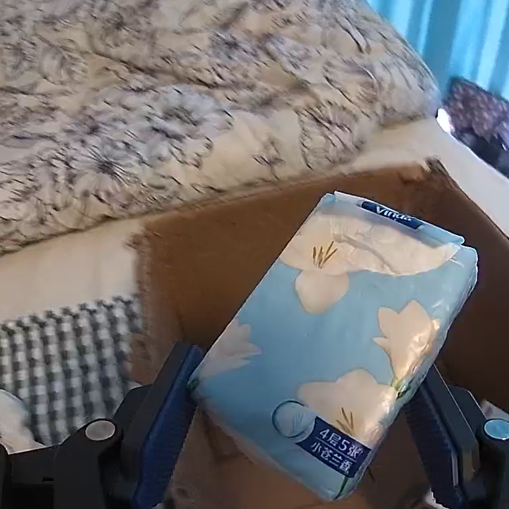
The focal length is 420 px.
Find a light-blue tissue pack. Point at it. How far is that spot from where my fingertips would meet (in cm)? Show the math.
Where the fingertips would meet: pixel (296, 352), depth ≈ 13.1 cm
Light-blue tissue pack: pixel (334, 340), depth ≈ 9.2 cm
Forward = object depth - fingertip depth = 9.2 - 13.1 = -3.9 cm
Right of the fingertips ≈ 0.9 cm
Down from the fingertips ≈ -1.3 cm
Distance = sqrt(forward^2 + right^2 + down^2) = sqrt((-3.9)^2 + 0.9^2 + (-1.3)^2) = 4.2 cm
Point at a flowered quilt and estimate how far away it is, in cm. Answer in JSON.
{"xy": [270, 34], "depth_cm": 56.4}
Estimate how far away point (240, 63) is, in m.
0.529
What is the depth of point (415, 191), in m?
0.308
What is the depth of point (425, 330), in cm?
9.0
